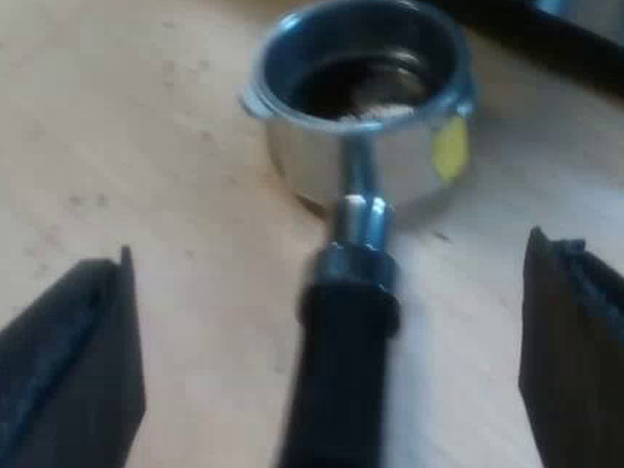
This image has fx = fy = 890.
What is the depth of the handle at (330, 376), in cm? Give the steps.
True size: about 1.9 cm
Opposite edges: (297, 372), (382, 383)
Size in pixels = sqrt((382 - 297)^2 + (383 - 372)^2) = 86 px
Depth = focal length * true size / size in pixels = 890 * 1.9 / 86 = 19.7 cm
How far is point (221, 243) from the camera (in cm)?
24.5
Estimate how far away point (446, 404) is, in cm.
21.5
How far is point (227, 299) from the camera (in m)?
0.234
